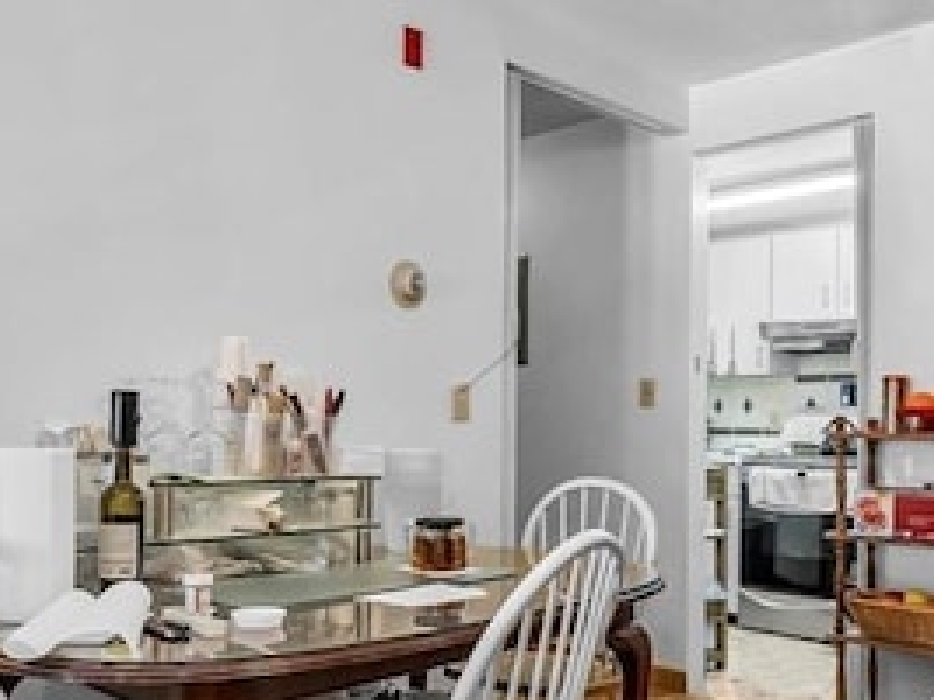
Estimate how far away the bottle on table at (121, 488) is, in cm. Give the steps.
Edges: (126, 388), (120, 581)
Actual size ~ 34.6 cm
Size in pixels = sqrt((126 - 120)**2 + (581 - 388)**2) = 193 px
Focal length ~ 1020 px
Distance from the camera = focal length * actual size / size in pixels = 1020 * 34.6 / 193 = 182.9 cm
